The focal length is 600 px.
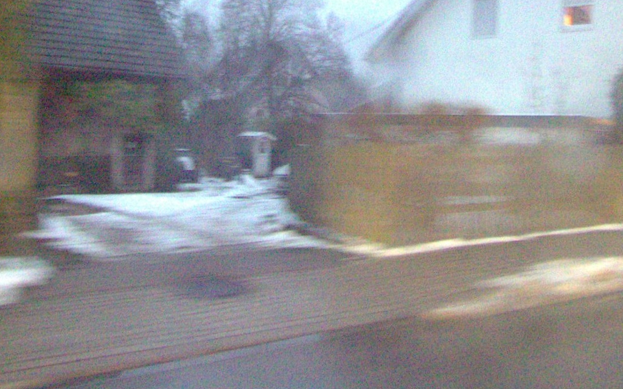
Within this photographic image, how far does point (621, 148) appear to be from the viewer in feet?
32.2

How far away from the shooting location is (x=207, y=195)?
17.2m

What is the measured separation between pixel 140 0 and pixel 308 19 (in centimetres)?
2052

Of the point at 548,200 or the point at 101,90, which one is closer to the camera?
the point at 548,200

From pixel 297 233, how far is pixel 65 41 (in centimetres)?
1224

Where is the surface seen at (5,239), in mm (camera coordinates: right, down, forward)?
(-3374, 479, 6482)

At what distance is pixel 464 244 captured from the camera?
306 inches

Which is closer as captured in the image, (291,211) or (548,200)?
(548,200)

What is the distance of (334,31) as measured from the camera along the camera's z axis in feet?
145

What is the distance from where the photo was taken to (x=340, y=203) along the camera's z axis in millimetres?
8097

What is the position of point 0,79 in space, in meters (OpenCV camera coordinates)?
(-3.44, -1.22, 6.36)

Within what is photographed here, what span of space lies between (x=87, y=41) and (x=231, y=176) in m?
7.84

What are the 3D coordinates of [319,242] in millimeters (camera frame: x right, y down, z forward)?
(100, 611, 8165)

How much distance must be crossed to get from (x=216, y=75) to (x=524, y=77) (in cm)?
1390

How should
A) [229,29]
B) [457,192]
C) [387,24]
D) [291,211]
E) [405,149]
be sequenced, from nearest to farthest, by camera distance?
[405,149] < [457,192] < [291,211] < [387,24] < [229,29]

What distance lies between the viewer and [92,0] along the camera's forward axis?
64.2ft

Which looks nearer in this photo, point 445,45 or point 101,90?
point 101,90

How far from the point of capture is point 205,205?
14.2 metres

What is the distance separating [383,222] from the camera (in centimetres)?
715

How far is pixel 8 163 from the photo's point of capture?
6532mm

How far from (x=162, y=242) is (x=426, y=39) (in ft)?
47.3

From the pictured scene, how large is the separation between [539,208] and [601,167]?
1.63 meters

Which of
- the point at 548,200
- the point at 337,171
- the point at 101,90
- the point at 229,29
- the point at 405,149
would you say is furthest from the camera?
the point at 229,29
